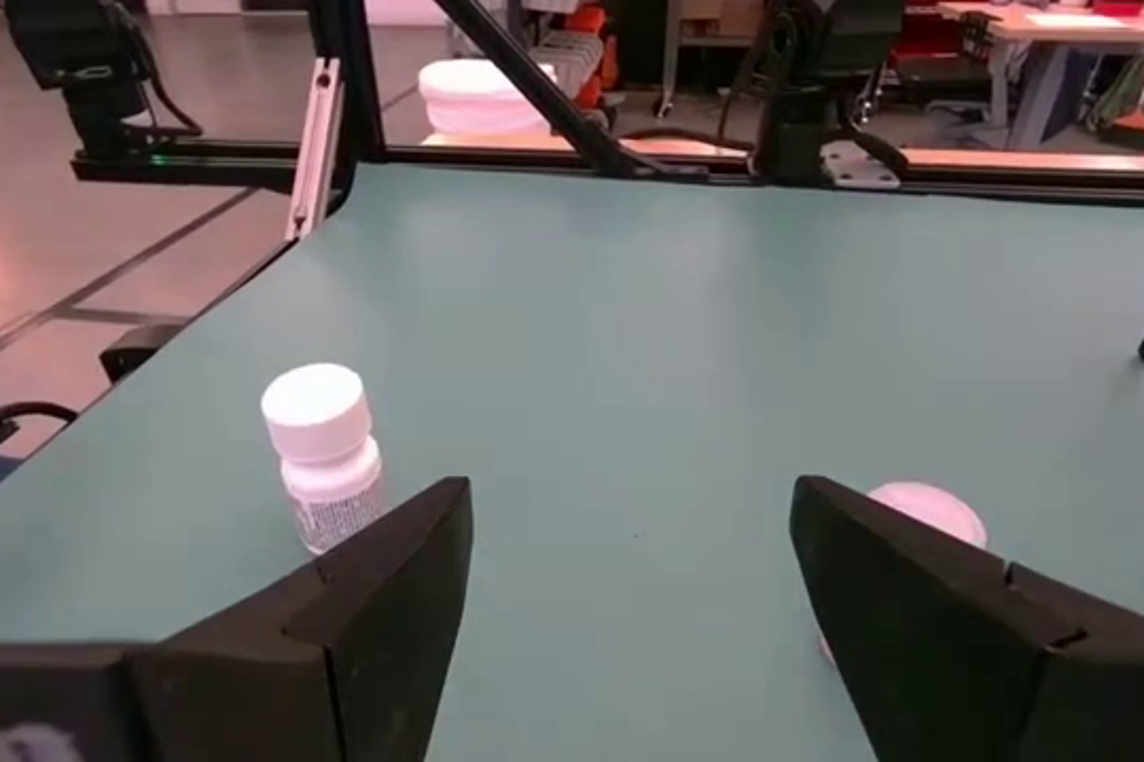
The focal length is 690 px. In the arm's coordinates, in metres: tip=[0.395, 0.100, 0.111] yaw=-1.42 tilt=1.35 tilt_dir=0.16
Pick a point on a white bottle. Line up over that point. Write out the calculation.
White bottle: at (314, 403)
Going straight down, the gripper lands: below the image
Gap right in the image ≈ -0.096 m
Gap up in the image ≈ 0.104 m
Image right, in the arm's axes = (cos(yaw), sin(yaw)) = (cos(-1.42), sin(-1.42)) = (0.150, -0.989)
Image up, in the arm's axes = (-sin(yaw), cos(yaw)) = (0.989, 0.150)
Move = gap right × image right + gap up × image up = -0.096 × (0.150, -0.989) + 0.104 × (0.989, 0.150) = (0.088, 0.111) m
Target = tip + move = (0.395, 0.100) + (0.088, 0.111) = (0.483, 0.211) m
Distance to move = √(0.088² + 0.111²) = 0.142 m
Lined up before the move (within 0.02 m)? 0.142 ≥ 0.02, so no
